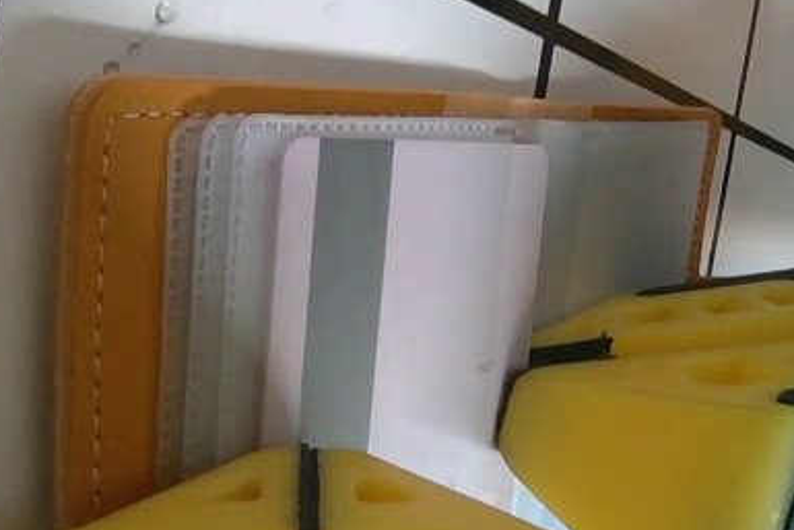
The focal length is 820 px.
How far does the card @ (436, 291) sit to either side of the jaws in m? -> right: 0.017
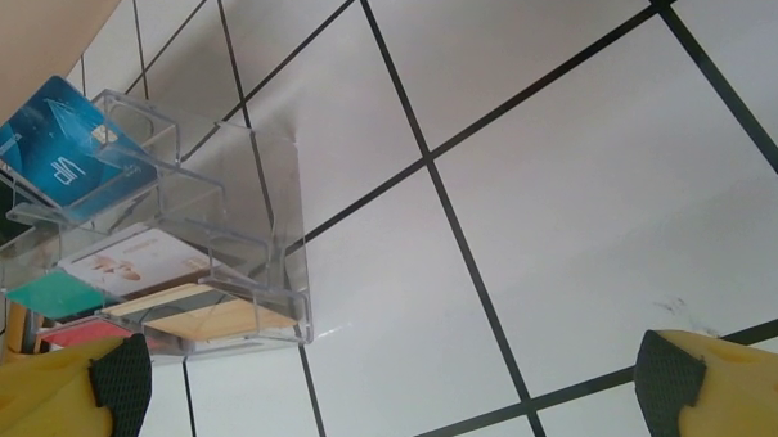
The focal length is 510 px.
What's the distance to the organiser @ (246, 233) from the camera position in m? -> 0.228
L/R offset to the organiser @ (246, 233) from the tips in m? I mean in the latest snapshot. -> left: 0.063
